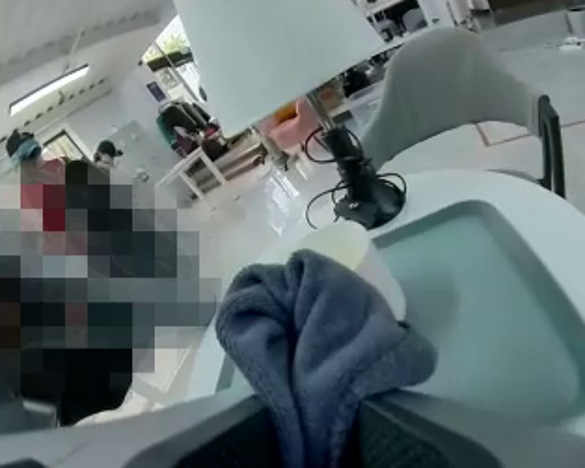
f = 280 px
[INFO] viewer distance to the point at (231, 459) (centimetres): 7
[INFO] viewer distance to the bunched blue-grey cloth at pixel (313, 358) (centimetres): 9
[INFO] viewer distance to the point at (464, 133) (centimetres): 167
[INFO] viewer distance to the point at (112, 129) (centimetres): 421
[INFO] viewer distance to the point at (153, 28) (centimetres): 353
